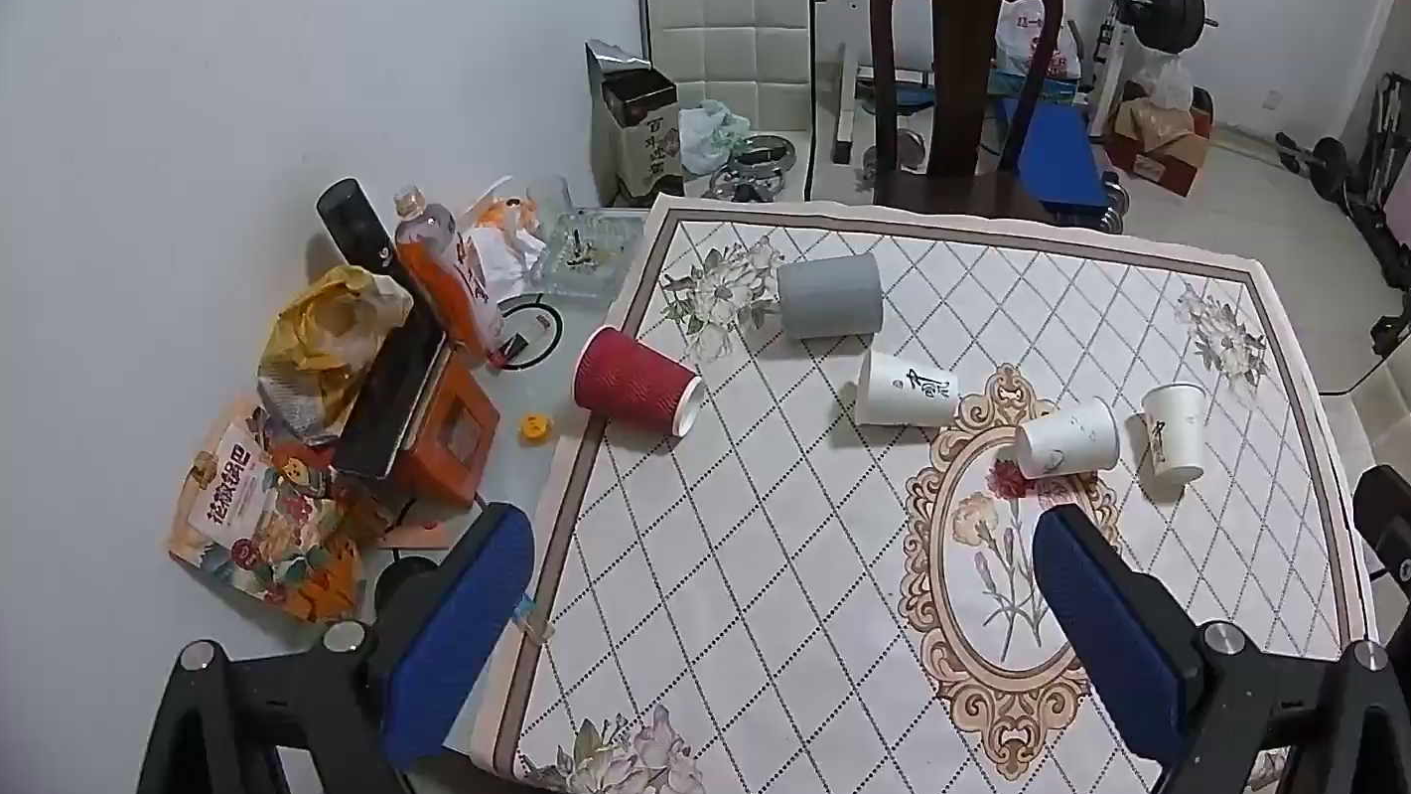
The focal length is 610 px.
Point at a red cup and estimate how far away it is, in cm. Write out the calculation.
Location: (636, 387)
Endpoints: (624, 425), (651, 348)
Apparent size = √((651 - 624)² + (425 - 348)²) = 82 px
Real size ≈ 7.8 cm
Distance from the camera = focal length · real size / apparent size = 610 · 7.8 / 82 = 58.0 cm
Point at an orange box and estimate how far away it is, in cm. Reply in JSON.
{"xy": [438, 441], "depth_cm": 49.9}
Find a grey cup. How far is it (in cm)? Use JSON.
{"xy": [830, 297], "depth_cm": 61.6}
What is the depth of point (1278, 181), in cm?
211.7
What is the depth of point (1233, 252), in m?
1.797
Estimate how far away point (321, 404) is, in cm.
47.6
